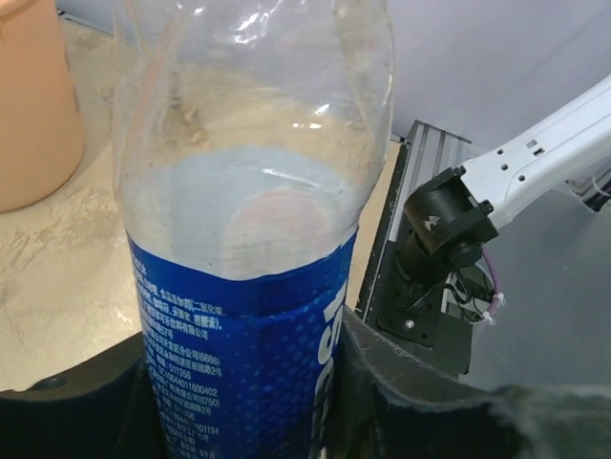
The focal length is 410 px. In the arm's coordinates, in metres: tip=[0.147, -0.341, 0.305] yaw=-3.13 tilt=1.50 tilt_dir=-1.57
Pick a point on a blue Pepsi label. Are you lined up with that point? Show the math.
Blue Pepsi label: at (242, 335)
Where the gripper would land, going straight down: (233, 452)
Offset right in the image ≈ -0.007 m, ignoring height (the point only appears right of the landing spot because of the viewpoint)
Offset up in the image ≈ -0.041 m, ignoring height (the point only appears above the landing spot because of the viewpoint)
Image right, in the arm's axes = (cos(yaw), sin(yaw)) = (cos(-3.13), sin(-3.13)) = (-1.000, -0.012)
Image up, in the arm's axes = (-sin(yaw), cos(yaw)) = (0.012, -1.000)
Move = offset right × image right + offset up × image up = -0.007 × (-1.000, -0.012) + (-0.041) × (0.012, -1.000) = (0.007, 0.041) m
New position = tip + move = (0.147, -0.341) + (0.007, 0.041) = (0.154, -0.300) m
Distance to move = √(0.007² + 0.041²) = 0.042 m
Lined up (within 0.02 m)? 0.042 ≥ 0.02, so no
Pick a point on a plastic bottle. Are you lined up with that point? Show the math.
Plastic bottle: at (264, 215)
Where the gripper would land, going straight down: (233, 452)
Offset right in the image ≈ -0.006 m, ignoring height (the point only appears right of the landing spot because of the viewpoint)
Offset up in the image ≈ -0.025 m, ignoring height (the point only appears above the landing spot because of the viewpoint)
Image right, in the arm's axes = (cos(yaw), sin(yaw)) = (cos(-3.13), sin(-3.13)) = (-1.000, -0.012)
Image up, in the arm's axes = (-sin(yaw), cos(yaw)) = (0.012, -1.000)
Move = offset right × image right + offset up × image up = -0.006 × (-1.000, -0.012) + (-0.025) × (0.012, -1.000) = (0.006, 0.025) m
New position = tip + move = (0.147, -0.341) + (0.006, 0.025) = (0.153, -0.316) m
Distance to move = √(0.006² + 0.025²) = 0.026 m
Lined up (within 0.02 m)? 0.026 ≥ 0.02, so no
